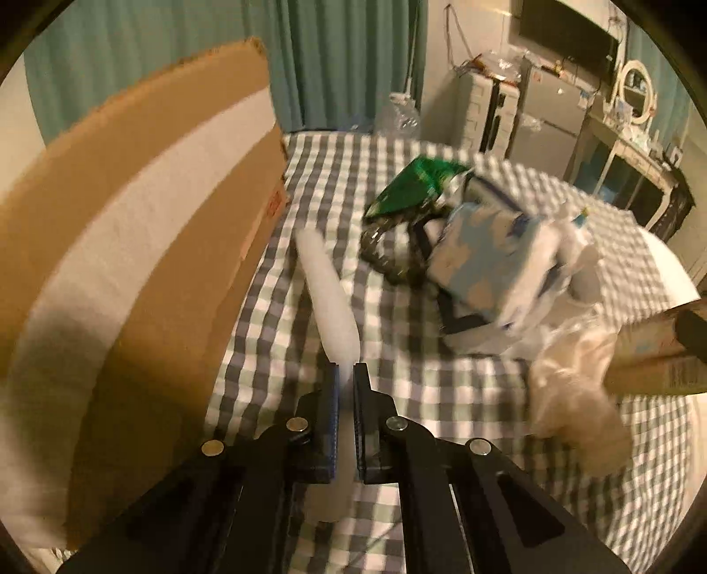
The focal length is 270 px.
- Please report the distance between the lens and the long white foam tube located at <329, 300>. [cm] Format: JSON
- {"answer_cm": 14.3}
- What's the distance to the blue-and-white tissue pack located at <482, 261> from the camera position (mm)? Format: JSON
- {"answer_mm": 117}
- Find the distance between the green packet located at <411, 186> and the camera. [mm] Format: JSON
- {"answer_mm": 183}
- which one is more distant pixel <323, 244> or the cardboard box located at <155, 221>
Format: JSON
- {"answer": "pixel <323, 244>"}
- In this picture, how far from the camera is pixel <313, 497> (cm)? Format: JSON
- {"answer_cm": 9.6}
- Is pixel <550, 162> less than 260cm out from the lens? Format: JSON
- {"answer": true}
